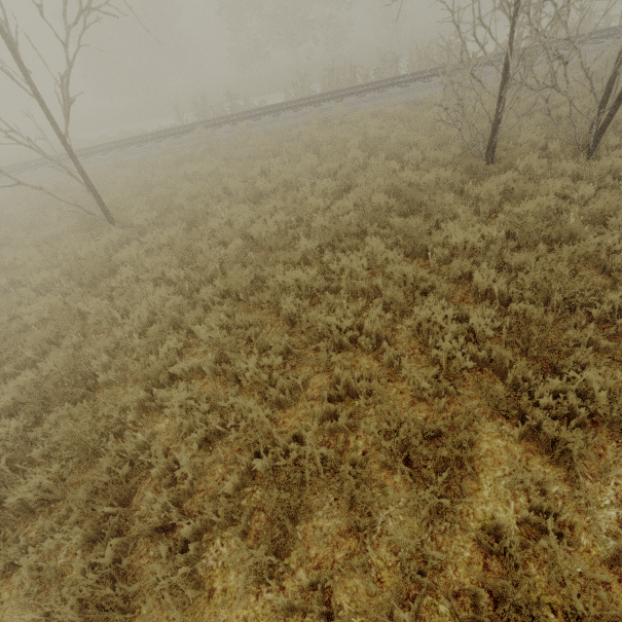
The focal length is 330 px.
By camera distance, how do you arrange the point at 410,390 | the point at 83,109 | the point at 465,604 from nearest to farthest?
1. the point at 465,604
2. the point at 410,390
3. the point at 83,109

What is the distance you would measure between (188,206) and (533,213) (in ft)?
28.3

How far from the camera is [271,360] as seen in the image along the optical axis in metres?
4.42

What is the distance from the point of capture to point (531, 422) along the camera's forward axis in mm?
3136

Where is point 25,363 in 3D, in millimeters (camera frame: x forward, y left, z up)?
(5595, 4757, -871)

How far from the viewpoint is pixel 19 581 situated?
9.93 ft

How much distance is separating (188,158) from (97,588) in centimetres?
1342

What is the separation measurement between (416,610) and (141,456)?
3074 millimetres

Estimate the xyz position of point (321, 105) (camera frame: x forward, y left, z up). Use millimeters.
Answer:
(15009, -488, 9440)

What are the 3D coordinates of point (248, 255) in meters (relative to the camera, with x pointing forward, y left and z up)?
(6.81, 1.29, 1.15)

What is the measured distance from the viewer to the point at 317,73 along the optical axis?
28.4 m

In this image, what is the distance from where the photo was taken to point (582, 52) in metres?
13.2

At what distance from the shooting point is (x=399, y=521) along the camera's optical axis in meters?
3.00

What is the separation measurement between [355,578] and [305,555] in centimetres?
45

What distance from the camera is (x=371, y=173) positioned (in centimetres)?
876

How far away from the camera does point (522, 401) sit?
10.7 feet

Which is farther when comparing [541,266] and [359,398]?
[541,266]

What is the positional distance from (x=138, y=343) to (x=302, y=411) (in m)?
2.76

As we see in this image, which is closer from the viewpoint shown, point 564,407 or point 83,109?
point 564,407

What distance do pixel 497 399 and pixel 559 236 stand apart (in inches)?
136

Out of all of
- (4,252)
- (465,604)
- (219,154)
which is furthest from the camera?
(219,154)

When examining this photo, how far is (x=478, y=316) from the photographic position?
4.31 m
